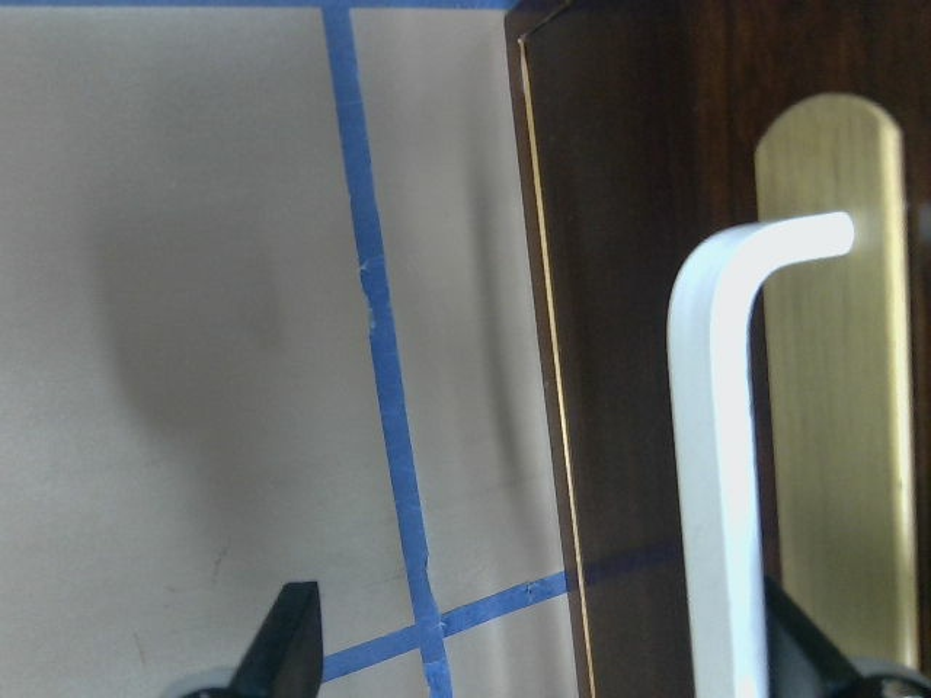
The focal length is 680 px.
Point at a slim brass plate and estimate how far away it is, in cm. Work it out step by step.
Position in the image: (829, 156)
Endpoints: (825, 95), (853, 655)
Apparent size = sqrt((853 - 825)^2 + (655 - 95)^2) = 561 px
Physical size ≈ 12.0 cm
Distance = focal length * physical size / apparent size = 680 * 12.0 / 561 = 14.5 cm
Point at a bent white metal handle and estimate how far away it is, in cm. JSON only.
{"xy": [719, 282], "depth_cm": 12.5}
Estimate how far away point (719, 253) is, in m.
0.129
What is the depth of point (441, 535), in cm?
28.5
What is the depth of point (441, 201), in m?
0.266
